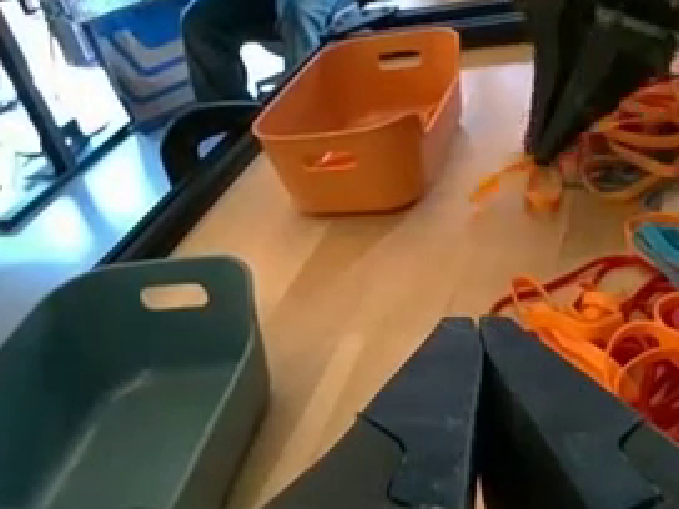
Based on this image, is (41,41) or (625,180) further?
(41,41)

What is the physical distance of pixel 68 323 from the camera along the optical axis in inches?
14.82

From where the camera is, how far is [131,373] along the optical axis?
39.2 cm

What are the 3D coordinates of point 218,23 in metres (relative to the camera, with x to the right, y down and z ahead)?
(-0.353, -0.682, 2.382)

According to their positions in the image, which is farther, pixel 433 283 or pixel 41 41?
pixel 41 41

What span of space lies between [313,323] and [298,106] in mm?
188

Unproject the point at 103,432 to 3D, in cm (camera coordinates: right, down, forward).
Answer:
(-10.4, 7.9, 37.2)

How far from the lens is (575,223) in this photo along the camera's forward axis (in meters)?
0.407

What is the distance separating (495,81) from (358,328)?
0.919 feet

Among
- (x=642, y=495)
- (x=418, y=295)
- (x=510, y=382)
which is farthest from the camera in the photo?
(x=418, y=295)

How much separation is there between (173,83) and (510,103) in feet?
8.272

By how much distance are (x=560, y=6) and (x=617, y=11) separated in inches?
1.10

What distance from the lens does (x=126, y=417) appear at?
0.375 m

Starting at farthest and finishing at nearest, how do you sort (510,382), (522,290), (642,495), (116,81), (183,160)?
(116,81), (183,160), (522,290), (510,382), (642,495)

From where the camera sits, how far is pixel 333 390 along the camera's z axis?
13.97 inches

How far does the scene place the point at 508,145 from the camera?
0.496m

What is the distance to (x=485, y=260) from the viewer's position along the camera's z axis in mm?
403

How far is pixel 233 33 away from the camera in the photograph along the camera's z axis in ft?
7.893

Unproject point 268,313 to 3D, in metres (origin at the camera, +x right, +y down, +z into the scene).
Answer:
(-0.036, 0.030, 0.422)

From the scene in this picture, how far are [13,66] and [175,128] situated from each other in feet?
7.697

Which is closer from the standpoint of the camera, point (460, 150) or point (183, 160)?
point (460, 150)

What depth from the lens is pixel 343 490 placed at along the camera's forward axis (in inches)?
2.43

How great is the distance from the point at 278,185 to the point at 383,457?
486mm
